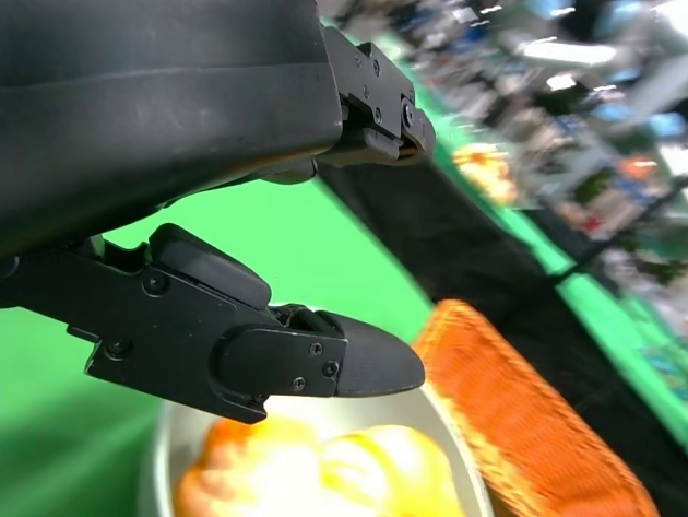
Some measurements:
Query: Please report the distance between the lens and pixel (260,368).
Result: 89 mm
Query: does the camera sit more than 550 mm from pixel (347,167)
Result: Yes
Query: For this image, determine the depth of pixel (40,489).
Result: 212 mm
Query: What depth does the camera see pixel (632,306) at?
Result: 1218 mm
